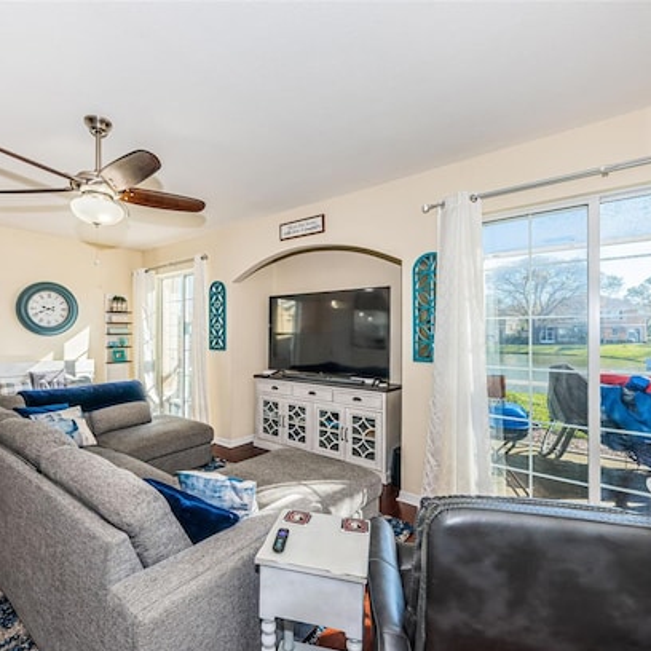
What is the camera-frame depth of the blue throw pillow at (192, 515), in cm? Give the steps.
Edges: (145, 479), (239, 520)
Physical size across the line of sight ≈ 37.8 cm
Apparent size = √((239 - 145)² + (520 - 479)²) = 103 px
Focal length ≈ 390 px
Distance = focal length × physical size / apparent size = 390 × 37.8 / 103 = 143.1 cm
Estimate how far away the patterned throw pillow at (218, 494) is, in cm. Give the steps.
Edges: (178, 481), (257, 501)
Physical size across the line of sight ≈ 34.3 cm
Apparent size = √((257 - 178)² + (501 - 481)²) = 81 px
Distance = focal length × physical size / apparent size = 390 × 34.3 / 81 = 165.1 cm
